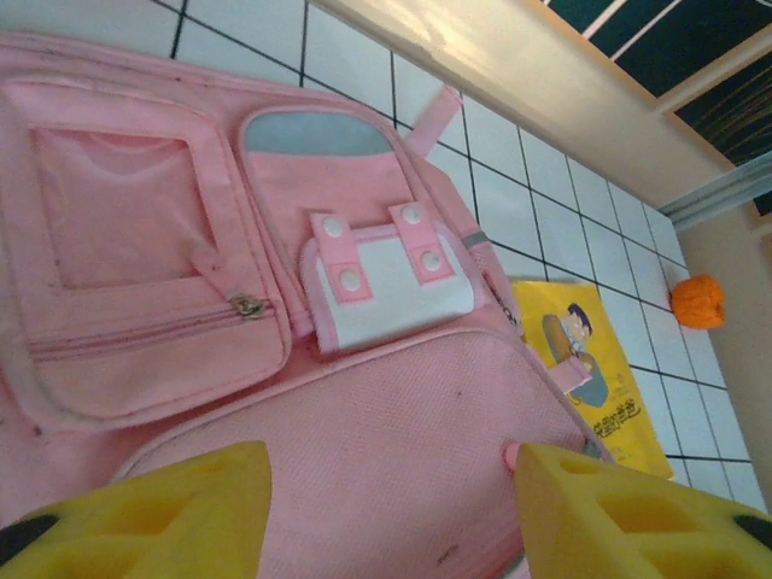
- How far ahead of the fingertips is the bag at pixel [237, 262], measured along the gripper's pointing direction, in meters? Leave out the unit.
= 0.162
- Left or right: where is the yellow book at pixel [567, 322] relative to the jaws?
= right
- How far does the bag at pixel [237, 262] sit to either side of the jaws, in meters? Leave out the unit. Use signs: + is right.
= -0.079
- Give the depth of the yellow book at pixel [567, 322] relative to the camera. (Unit: meters) Leave out the unit.
= 0.483
